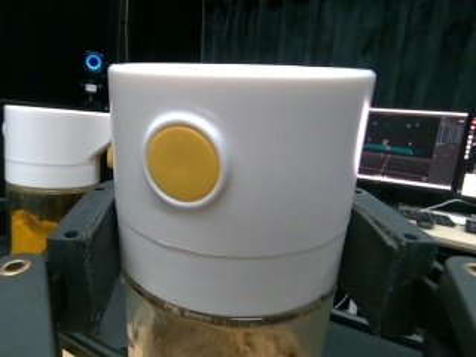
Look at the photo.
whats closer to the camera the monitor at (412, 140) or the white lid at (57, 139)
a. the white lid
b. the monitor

a.

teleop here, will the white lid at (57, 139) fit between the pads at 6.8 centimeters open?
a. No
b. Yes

b.

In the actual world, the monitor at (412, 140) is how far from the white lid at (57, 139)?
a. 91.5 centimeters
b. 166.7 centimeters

b.

